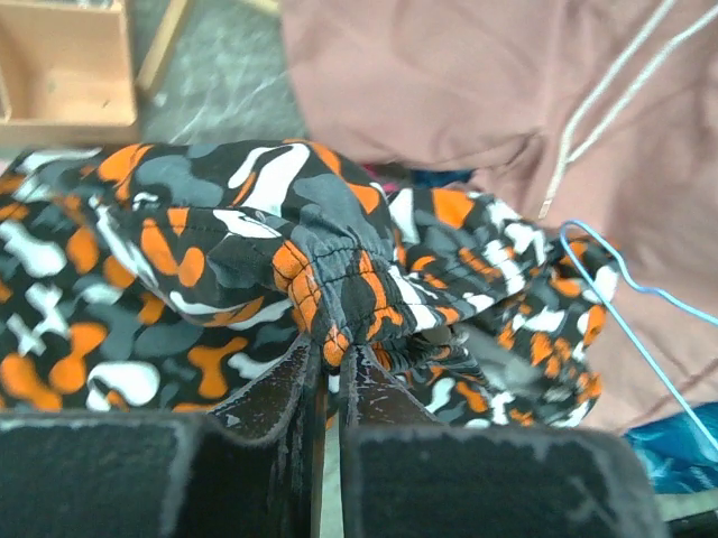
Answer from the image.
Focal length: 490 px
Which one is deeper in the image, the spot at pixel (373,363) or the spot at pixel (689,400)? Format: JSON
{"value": "spot at pixel (689,400)"}
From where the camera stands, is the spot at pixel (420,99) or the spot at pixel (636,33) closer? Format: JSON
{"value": "spot at pixel (636,33)"}
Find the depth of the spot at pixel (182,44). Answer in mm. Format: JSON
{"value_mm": 439}
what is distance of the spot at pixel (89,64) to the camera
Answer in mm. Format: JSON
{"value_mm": 383}
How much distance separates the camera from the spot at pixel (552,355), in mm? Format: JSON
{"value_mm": 343}
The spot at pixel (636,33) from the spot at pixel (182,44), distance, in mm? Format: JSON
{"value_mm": 379}
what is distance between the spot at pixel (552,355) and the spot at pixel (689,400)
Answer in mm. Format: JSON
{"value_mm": 148}
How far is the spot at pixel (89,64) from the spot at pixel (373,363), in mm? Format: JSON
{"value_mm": 398}
